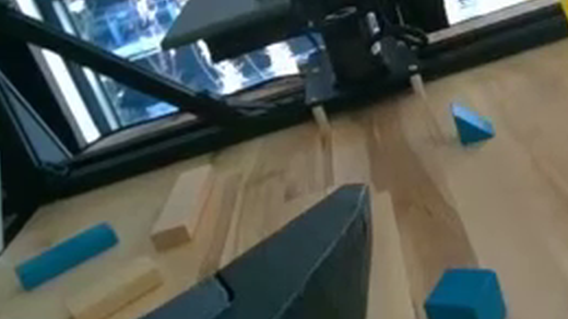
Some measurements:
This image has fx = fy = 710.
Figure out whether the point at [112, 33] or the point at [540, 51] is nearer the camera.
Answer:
the point at [540, 51]
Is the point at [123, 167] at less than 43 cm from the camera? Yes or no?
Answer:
no
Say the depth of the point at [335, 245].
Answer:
8.6 cm
